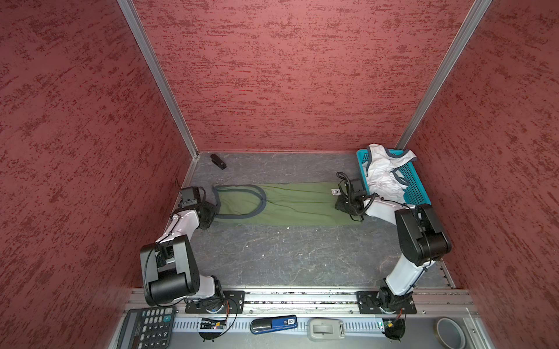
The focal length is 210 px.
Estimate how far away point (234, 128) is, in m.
1.14
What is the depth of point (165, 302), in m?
0.45
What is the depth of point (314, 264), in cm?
84.6
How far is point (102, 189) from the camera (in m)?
0.65
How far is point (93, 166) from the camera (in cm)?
61.4
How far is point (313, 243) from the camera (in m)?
0.90
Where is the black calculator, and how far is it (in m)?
(142, 326), 0.684 m
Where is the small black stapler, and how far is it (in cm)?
(215, 158), 117.1 cm
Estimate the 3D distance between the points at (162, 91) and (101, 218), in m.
0.59
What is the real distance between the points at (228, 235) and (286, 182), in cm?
38.6
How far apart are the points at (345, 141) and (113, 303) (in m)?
1.21
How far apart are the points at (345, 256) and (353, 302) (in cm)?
16.1
